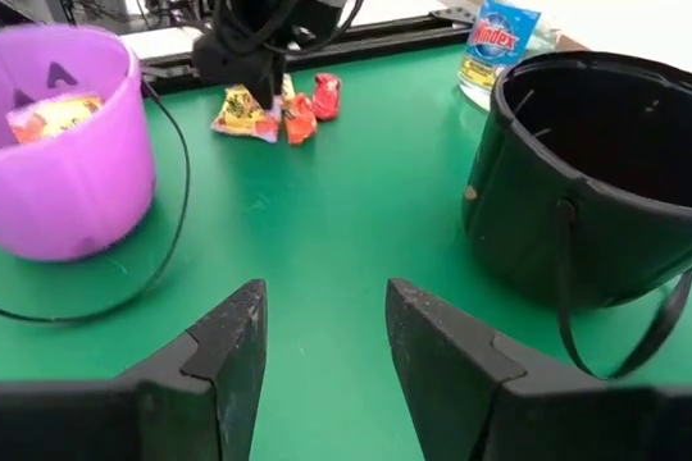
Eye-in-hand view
> Suppose you stand behind the camera facing the same way. Which shoulder, left or right, is the purple bucket @ column 54, row 194 farther from?
right
> Starting from the middle of the photo, should the arm slide right or left to touch the purple bucket @ column 54, row 194?
left
> Turned upside down by a half turn, would the image show the black bucket @ column 581, row 202 in its right half?
no
